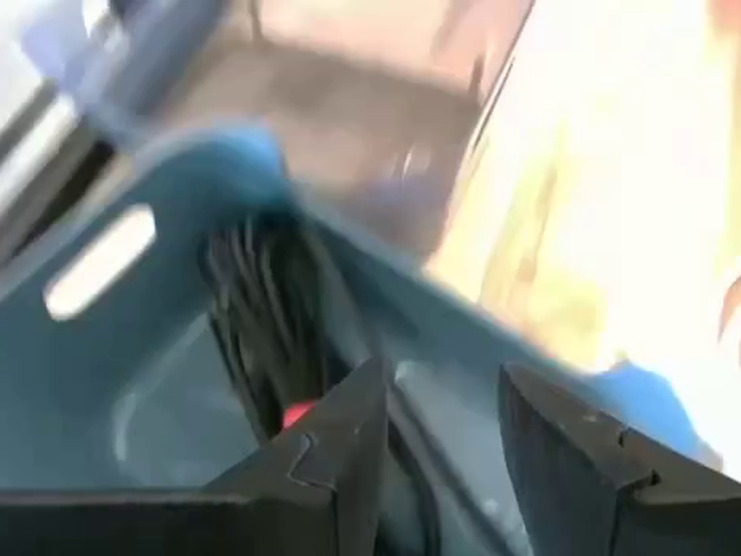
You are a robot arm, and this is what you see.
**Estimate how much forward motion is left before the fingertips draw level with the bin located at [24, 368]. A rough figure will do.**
Approximately 6cm.

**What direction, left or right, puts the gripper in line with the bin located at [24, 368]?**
The bin located at [24, 368]? left.

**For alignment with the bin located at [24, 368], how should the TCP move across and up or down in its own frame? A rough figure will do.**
It's 14cm to the left and 3cm down in the gripper's frame.

